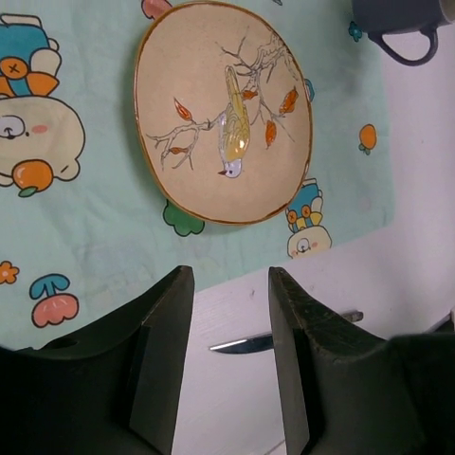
1. The knife — depth, in mm?
392
2. How far past the fingertips, in the pointing direction, is the plate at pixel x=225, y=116, in mm?
221
3. What distance separates the placemat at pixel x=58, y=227 from the camera, in mm?
271
4. Robot, how far are your fingertips from the mug, in mm?
418
5. How much lateral travel brings the tool tip in line with the plate, in mm? Count right as positive.
-10
